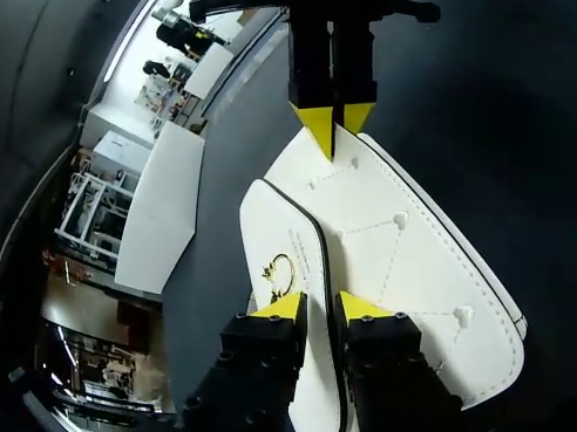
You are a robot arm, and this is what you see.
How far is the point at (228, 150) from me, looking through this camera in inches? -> 20.0 inches
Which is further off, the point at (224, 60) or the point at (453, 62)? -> The point at (224, 60)
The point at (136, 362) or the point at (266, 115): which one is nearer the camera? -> The point at (266, 115)
